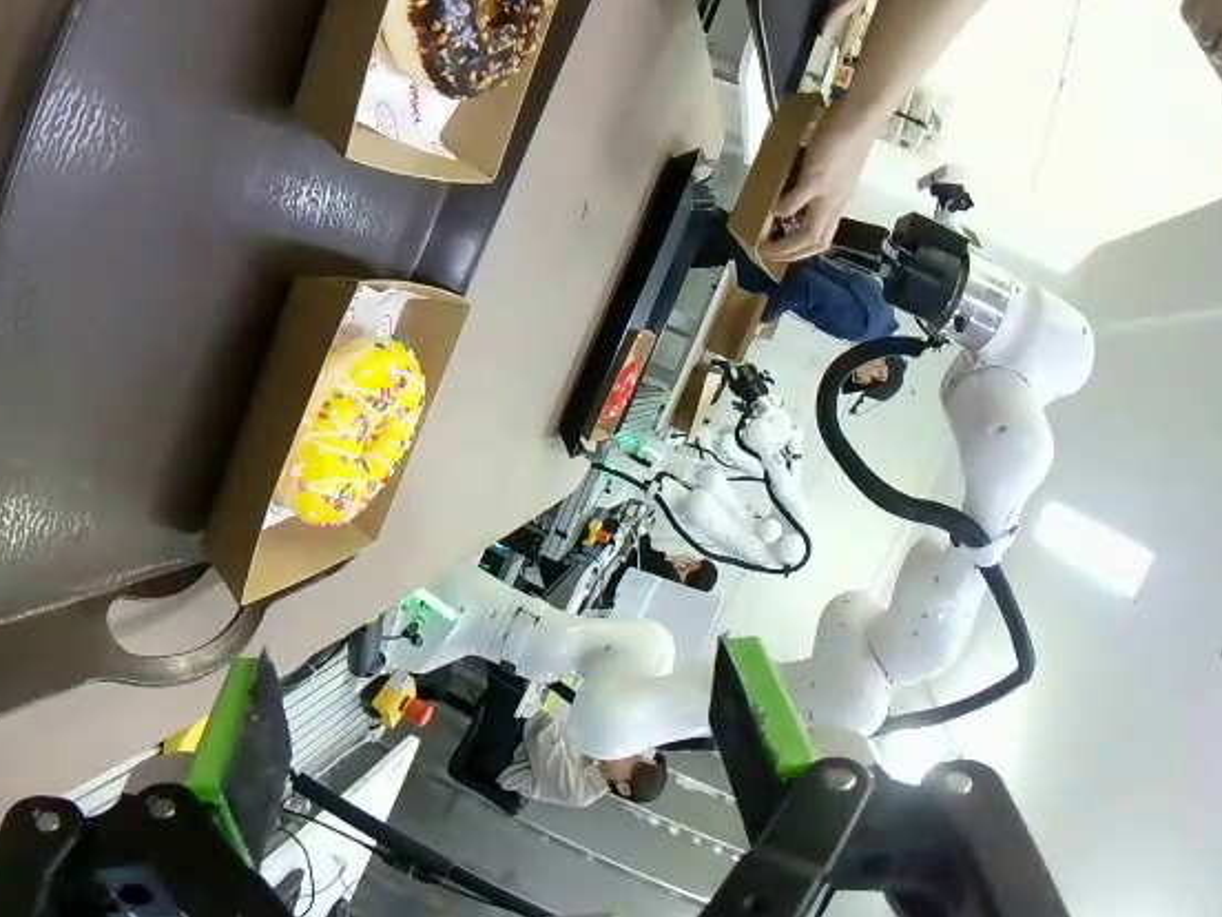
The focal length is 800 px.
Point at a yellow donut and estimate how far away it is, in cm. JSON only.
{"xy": [357, 437], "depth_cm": 36.3}
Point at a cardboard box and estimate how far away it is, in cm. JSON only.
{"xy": [293, 371], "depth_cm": 30.5}
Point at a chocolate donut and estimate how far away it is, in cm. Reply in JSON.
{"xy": [459, 34], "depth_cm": 28.2}
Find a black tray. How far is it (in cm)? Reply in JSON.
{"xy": [169, 198], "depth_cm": 23.6}
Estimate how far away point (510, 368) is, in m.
0.662
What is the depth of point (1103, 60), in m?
3.889
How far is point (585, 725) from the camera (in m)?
1.046
